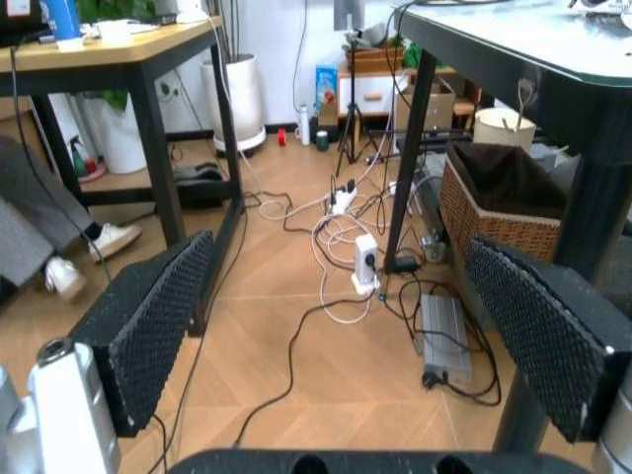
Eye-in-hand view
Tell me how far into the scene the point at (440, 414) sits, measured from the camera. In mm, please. 912 millimeters
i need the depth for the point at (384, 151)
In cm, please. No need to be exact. 225 centimeters
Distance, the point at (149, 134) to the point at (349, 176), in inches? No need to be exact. 53 inches
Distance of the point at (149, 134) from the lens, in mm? 864 millimeters
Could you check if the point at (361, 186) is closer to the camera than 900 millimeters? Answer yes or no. No
